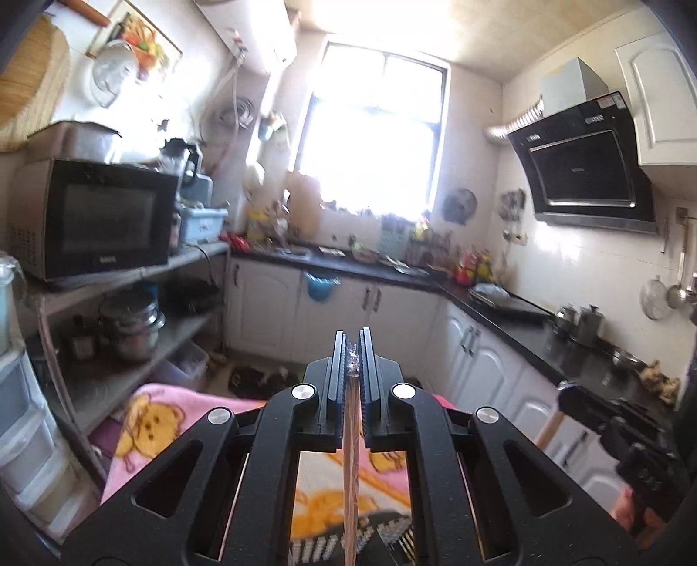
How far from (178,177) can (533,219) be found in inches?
75.74

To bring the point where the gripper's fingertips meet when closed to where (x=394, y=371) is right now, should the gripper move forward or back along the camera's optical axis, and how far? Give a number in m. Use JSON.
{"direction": "back", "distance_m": 0.040}

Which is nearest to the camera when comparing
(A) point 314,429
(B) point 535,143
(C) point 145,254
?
(A) point 314,429

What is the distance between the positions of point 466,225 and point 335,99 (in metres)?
1.50

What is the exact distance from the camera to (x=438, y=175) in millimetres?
1928

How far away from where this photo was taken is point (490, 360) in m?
0.96

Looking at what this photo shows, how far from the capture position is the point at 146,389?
439 millimetres

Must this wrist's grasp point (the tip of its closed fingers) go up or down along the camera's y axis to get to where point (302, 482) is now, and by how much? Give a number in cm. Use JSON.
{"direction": "down", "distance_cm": 32.2}

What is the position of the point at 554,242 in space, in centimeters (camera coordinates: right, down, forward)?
(123.3, -21.2, 124.9)

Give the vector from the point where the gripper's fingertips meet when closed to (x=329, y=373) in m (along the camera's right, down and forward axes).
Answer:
(-0.006, -0.002, -0.042)

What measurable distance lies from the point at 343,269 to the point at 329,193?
0.81 meters

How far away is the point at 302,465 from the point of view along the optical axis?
1.322 feet

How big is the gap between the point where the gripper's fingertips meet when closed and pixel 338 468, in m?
0.43

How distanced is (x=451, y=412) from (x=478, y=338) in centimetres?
117.5

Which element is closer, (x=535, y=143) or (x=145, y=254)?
(x=145, y=254)

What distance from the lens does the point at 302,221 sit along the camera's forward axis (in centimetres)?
192.5

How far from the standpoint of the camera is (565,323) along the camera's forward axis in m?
0.91

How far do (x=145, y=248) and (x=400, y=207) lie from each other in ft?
6.02

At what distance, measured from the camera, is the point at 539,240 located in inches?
54.47

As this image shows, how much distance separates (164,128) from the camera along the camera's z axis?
934 millimetres

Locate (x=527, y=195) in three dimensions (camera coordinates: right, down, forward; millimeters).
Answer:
(1274, -583, 1537)

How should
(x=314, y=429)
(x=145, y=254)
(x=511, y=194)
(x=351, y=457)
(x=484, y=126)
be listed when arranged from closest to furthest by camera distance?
(x=314, y=429), (x=351, y=457), (x=145, y=254), (x=511, y=194), (x=484, y=126)

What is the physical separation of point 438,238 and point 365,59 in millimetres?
1751

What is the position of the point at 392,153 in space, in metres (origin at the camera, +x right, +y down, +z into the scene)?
(0.357, -1.003, 1.989)

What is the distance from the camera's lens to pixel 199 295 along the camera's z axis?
3.980 feet

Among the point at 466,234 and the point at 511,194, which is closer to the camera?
the point at 511,194

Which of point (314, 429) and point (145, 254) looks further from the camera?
point (145, 254)
